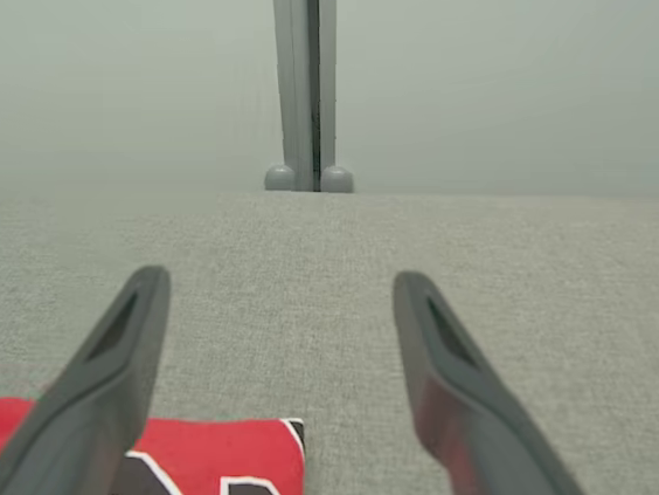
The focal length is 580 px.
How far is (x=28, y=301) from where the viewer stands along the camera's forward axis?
0.291 metres

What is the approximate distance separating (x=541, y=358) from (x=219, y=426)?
0.143 metres

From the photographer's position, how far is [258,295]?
29.4cm

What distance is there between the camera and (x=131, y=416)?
0.081 m

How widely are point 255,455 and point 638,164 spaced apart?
1.993ft

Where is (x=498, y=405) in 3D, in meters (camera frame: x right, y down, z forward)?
(0.022, 0.021, 0.077)

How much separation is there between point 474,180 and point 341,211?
34.9 centimetres

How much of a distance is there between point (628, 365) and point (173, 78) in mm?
562

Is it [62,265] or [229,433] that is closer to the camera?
[229,433]

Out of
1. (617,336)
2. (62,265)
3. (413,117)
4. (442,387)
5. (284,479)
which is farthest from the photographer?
(413,117)

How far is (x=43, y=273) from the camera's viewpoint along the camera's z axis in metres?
0.315

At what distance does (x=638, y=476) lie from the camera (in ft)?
0.683

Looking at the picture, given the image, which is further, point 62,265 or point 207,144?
point 207,144

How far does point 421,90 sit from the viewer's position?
0.636m

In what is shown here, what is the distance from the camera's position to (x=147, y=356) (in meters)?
0.088

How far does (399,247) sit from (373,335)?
3.31 inches

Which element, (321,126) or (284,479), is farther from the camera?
(321,126)

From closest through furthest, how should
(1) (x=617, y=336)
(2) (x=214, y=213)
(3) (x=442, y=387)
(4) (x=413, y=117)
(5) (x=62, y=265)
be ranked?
(3) (x=442, y=387)
(1) (x=617, y=336)
(5) (x=62, y=265)
(2) (x=214, y=213)
(4) (x=413, y=117)

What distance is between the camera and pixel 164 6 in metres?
0.608

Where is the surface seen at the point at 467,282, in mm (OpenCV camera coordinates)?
(72, 18, 305)

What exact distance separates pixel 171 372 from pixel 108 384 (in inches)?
7.04

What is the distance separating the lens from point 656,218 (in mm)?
376

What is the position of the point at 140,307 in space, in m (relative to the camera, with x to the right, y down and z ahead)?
(-0.031, 0.010, 0.091)
